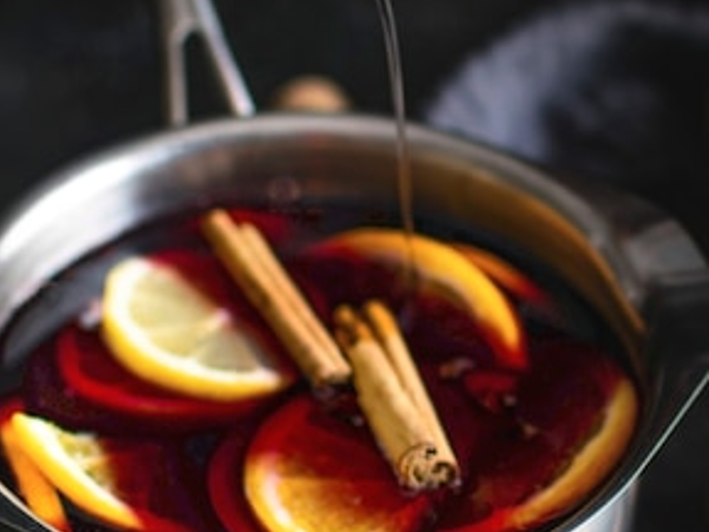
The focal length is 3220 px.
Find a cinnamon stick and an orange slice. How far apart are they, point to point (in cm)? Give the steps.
Cinnamon stick: pixel (395, 397), depth ≈ 80.9 cm
Orange slice: pixel (439, 279), depth ≈ 85.9 cm
Difference across the image ≈ 3.4 cm
Depth difference = 85.9 - 80.9 = 5.0 cm
Distance = √(difference across the image² + depth difference²) = √(3.4² + 5.0²) = 6.0 cm
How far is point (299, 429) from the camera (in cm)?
81.5
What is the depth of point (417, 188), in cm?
88.5
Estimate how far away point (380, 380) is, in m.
0.816
